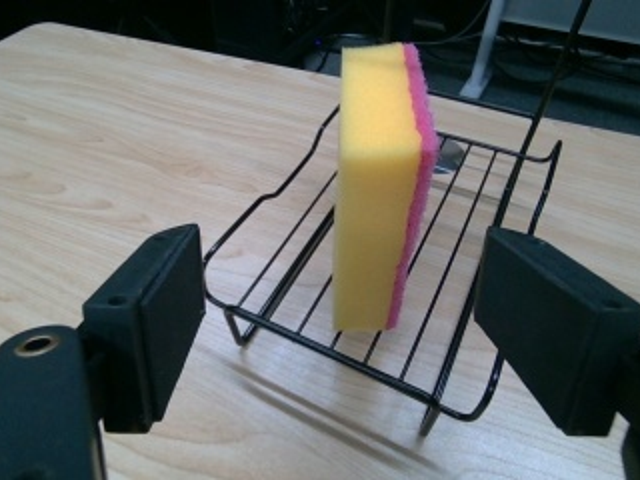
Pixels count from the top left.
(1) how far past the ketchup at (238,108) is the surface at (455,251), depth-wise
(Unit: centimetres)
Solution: not in view
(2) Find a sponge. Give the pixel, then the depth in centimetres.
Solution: (377,189), 14.1 centimeters
